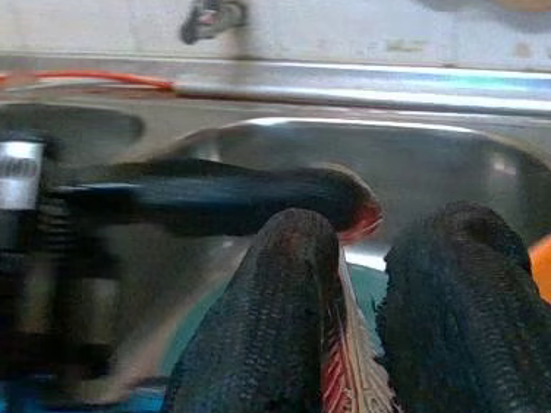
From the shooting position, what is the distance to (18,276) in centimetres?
14.9

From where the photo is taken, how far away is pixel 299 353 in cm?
6.4

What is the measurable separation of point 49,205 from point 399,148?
393 mm

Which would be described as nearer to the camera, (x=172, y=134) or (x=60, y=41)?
(x=172, y=134)

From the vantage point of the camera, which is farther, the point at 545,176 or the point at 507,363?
the point at 545,176

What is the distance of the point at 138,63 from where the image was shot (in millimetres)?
705

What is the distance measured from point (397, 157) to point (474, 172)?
0.07 meters

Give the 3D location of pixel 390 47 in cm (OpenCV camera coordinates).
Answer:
(11.4, -15.8, 56.8)

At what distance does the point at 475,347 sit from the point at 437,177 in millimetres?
454

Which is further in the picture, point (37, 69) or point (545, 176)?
point (37, 69)

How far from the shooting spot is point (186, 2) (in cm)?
65.5

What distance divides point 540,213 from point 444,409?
390mm

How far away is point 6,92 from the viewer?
0.72 meters

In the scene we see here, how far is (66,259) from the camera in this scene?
0.537 ft

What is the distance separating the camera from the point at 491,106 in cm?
50.5

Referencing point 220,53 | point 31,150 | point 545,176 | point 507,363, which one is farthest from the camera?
point 220,53

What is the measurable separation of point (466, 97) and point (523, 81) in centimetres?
5.2

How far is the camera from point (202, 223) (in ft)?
0.53

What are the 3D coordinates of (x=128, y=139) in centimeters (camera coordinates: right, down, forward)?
(-15.7, -7.2, 63.9)

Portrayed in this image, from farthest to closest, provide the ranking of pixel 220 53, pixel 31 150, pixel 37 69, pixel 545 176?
pixel 37 69 → pixel 220 53 → pixel 545 176 → pixel 31 150

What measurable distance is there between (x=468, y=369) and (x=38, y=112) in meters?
0.71

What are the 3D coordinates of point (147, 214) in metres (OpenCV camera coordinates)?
(-0.035, 0.002, 0.163)

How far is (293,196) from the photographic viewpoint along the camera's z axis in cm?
15.7
